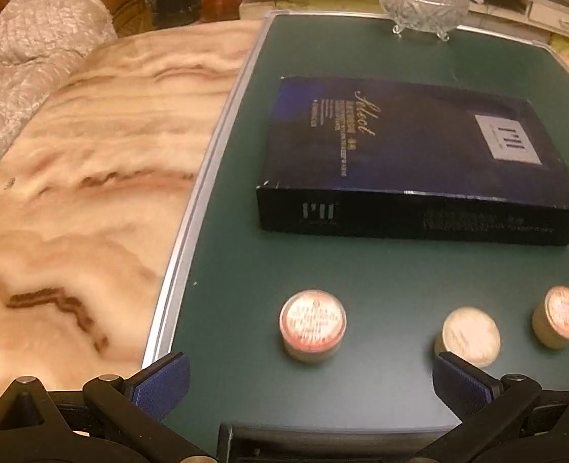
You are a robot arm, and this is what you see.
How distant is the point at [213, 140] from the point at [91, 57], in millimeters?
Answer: 482 mm
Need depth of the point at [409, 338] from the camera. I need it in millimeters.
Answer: 238 mm
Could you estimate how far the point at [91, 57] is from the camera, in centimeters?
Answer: 63.8 cm
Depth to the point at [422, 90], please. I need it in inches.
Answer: 13.6 in
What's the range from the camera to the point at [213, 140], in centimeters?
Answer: 38.2 cm
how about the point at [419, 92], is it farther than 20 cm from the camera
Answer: Yes
